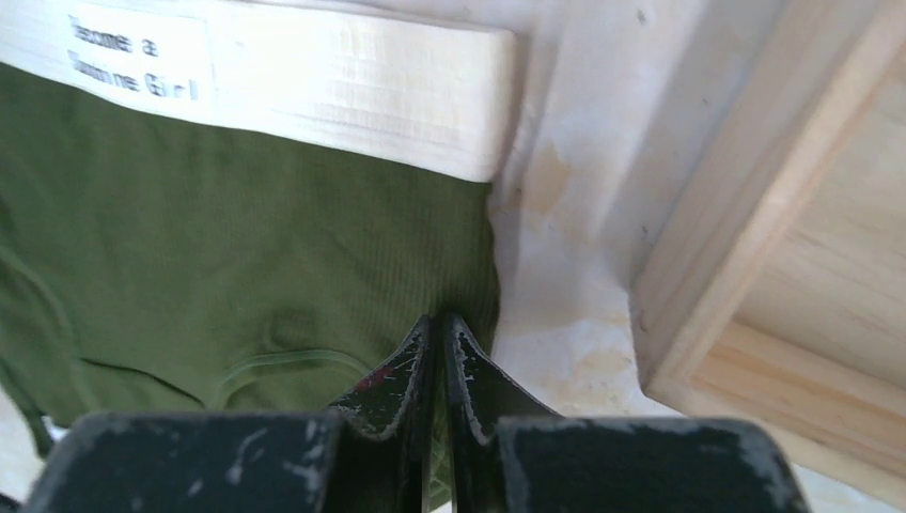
To move the green cloth located at x=231, y=261 away from the middle of the image, do I slide it right or left? left
Which direction, right or left, would you tug the pale wooden compartment tray located at x=768, y=298 to get it nearer the middle of the image? left
